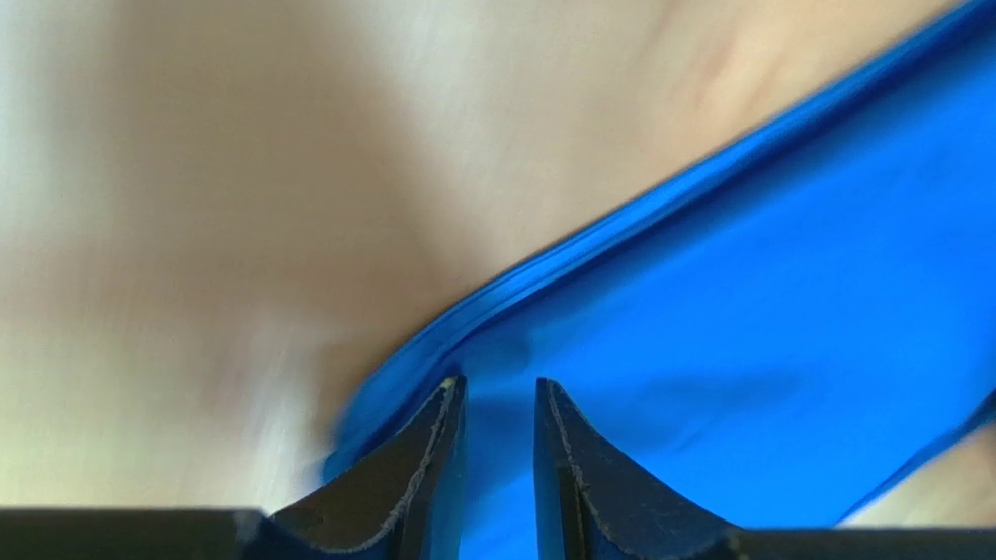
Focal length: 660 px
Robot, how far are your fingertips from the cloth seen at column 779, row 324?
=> 9 centimeters.
